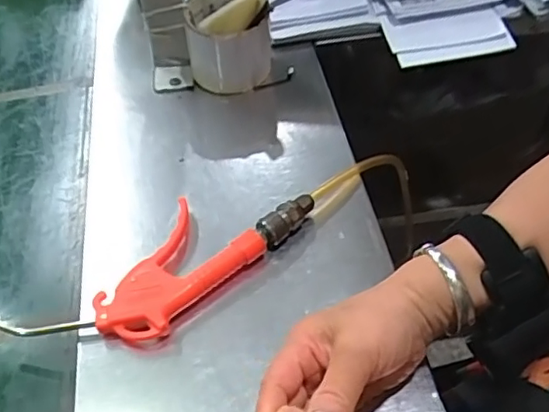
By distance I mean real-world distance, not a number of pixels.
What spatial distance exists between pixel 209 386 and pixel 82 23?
53.7 centimetres

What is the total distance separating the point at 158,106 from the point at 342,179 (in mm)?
210

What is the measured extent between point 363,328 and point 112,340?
18.1cm

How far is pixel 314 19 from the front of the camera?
0.640m

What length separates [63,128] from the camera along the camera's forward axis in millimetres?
595

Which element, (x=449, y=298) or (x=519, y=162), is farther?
(x=519, y=162)

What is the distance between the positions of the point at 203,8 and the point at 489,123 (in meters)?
0.499

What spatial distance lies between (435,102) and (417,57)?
31.4 cm

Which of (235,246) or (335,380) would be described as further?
(235,246)

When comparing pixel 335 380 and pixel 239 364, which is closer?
pixel 335 380

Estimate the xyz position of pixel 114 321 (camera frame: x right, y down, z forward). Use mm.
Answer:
(-112, 81, 399)

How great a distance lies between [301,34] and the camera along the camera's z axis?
25.22 inches

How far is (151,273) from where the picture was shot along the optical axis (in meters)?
0.424

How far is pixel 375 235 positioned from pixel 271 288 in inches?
3.81

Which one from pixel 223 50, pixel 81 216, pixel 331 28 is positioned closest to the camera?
pixel 81 216

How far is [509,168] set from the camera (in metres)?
0.932

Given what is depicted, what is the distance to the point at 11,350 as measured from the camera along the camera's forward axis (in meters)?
0.423

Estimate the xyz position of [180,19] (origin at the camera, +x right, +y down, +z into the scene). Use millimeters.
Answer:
(-92, -182, 575)

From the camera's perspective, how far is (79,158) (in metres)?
0.563

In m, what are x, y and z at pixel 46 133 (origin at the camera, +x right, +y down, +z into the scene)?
(-0.233, -0.074, 0.589)

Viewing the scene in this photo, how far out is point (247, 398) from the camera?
14.87 inches

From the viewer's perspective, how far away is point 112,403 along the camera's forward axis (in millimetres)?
372

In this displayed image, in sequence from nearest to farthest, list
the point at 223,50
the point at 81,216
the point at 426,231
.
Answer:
the point at 81,216 → the point at 223,50 → the point at 426,231
